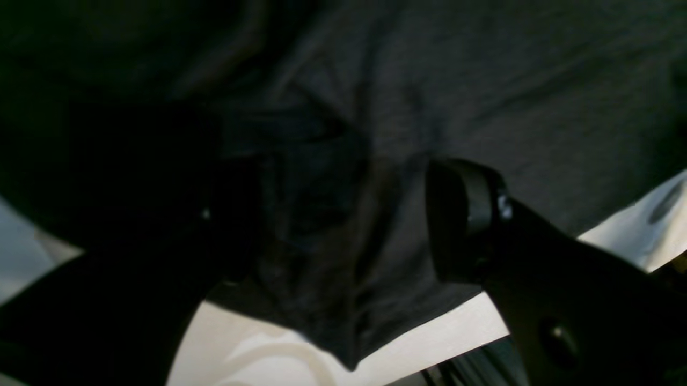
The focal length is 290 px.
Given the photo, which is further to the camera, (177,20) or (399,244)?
(399,244)

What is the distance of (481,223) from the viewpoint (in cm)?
7.2

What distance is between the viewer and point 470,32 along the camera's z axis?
0.407ft

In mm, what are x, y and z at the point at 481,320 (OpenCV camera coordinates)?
(99, 94, 218)

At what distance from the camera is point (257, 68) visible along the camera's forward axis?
0.10m

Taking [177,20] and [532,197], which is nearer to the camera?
[177,20]

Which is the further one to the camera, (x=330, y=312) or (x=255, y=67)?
(x=330, y=312)

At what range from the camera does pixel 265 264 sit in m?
0.14

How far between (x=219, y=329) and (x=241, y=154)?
10.0 cm

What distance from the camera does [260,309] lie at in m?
0.15

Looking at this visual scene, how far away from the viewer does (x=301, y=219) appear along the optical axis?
13.6 centimetres

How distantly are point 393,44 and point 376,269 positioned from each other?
0.365 ft

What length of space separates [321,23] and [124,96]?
0.07m

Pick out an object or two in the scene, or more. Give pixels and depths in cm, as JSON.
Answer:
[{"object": "shirt", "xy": [483, 81], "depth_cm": 13.5}]

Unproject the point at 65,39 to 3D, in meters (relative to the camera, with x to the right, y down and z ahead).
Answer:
(-0.088, -0.049, 0.088)

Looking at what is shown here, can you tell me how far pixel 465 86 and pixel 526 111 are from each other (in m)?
0.04

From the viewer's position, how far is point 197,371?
16.3 cm

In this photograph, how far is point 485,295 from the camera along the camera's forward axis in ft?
0.68
